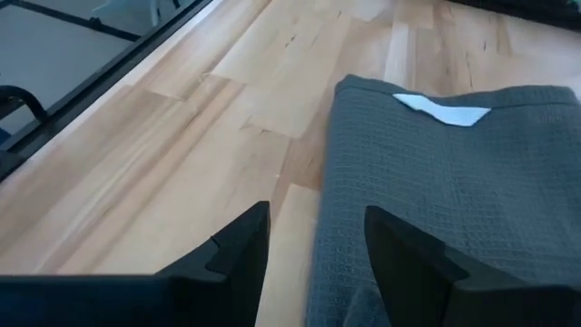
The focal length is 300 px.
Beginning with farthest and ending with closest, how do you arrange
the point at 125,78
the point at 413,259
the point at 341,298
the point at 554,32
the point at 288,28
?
the point at 554,32, the point at 288,28, the point at 125,78, the point at 341,298, the point at 413,259

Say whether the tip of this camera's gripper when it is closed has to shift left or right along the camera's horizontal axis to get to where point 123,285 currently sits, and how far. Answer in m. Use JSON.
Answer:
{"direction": "left", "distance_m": 0.030}

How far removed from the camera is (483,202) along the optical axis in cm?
16.2

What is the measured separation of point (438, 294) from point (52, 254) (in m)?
0.158

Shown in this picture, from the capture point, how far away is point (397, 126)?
0.184 metres

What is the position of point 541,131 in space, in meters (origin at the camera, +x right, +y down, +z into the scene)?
(0.152, -0.021, 0.177)

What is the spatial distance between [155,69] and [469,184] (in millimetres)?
226

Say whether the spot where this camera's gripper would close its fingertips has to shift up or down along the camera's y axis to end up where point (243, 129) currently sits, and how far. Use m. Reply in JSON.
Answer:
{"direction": "up", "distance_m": 0.042}

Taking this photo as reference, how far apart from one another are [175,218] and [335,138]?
0.099m

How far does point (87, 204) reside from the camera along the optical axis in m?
0.149

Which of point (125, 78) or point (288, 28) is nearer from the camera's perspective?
point (125, 78)

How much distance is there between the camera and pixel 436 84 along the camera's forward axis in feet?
0.827

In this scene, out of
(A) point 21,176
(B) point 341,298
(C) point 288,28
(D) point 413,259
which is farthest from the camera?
(C) point 288,28

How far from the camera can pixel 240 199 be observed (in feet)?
0.532

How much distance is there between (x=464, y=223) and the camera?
0.153 meters

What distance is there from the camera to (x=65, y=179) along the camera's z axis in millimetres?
156

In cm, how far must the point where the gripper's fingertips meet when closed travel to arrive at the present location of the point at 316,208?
5.5

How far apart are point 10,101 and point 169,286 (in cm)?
18.8

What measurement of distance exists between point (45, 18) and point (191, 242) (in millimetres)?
2195

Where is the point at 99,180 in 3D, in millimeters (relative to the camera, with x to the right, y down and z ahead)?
(-104, 8, 159)

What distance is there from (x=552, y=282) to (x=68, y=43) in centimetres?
204.2

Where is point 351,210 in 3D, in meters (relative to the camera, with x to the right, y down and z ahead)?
(0.030, 0.023, 0.148)

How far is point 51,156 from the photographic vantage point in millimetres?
163

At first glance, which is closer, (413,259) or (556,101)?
(413,259)

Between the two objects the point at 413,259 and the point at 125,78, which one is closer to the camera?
the point at 413,259

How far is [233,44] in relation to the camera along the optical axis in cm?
25.3

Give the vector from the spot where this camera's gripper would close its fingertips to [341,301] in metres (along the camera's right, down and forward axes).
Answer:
(0.011, 0.039, 0.015)
